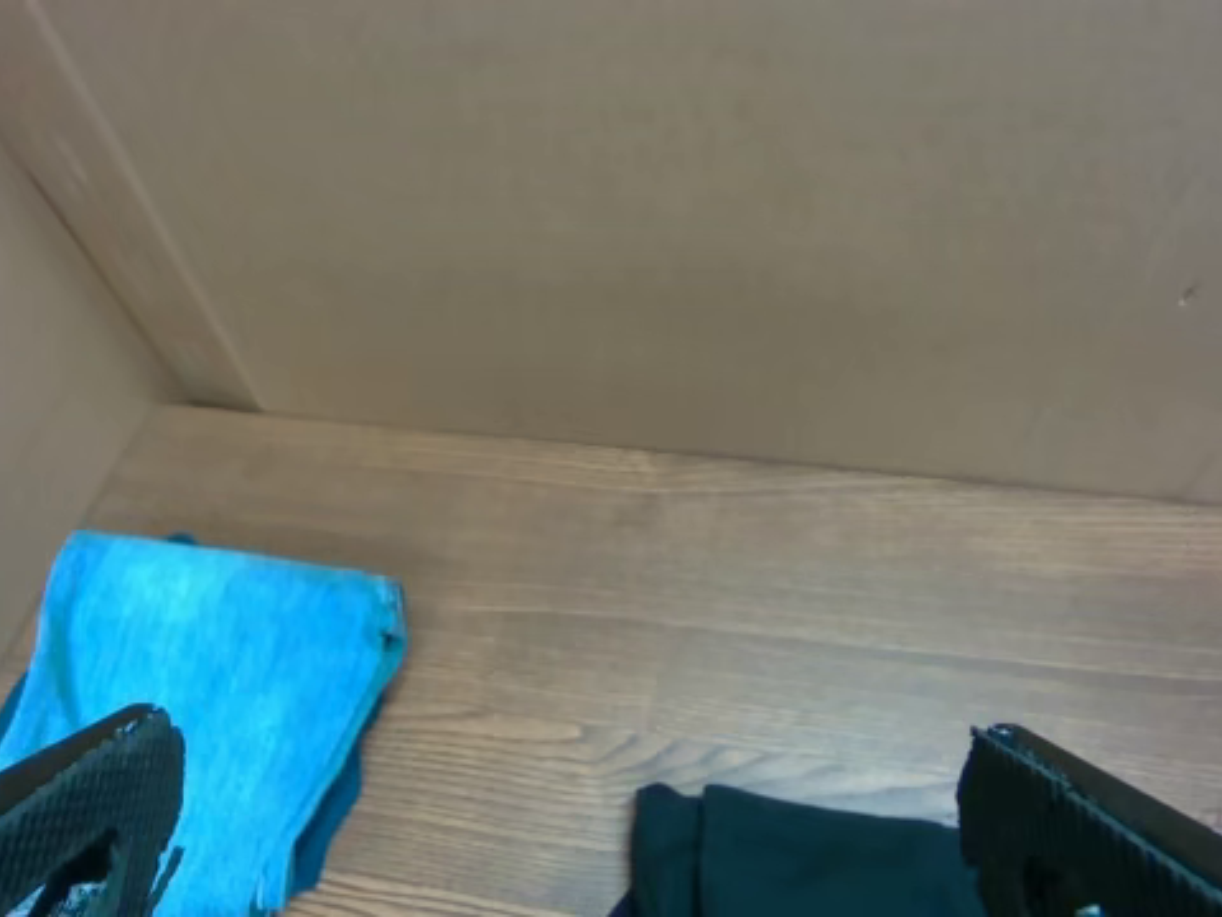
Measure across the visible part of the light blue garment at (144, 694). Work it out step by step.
True size ≈ 21.8 cm
Edge pixels: (36, 650), (338, 773)
Size in the image = √((338 − 36)² + (773 − 650)²) = 326 px
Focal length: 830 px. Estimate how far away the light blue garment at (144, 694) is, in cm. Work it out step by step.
Depth = focal length × true size / size in the image = 830 × 21.8 / 326 = 55.5 cm
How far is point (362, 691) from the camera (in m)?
0.538
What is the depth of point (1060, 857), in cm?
7.8
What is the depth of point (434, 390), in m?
0.725
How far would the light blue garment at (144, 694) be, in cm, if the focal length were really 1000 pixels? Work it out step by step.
Depth = focal length × true size / size in the image = 1000 × 21.8 / 326 = 66.9 cm
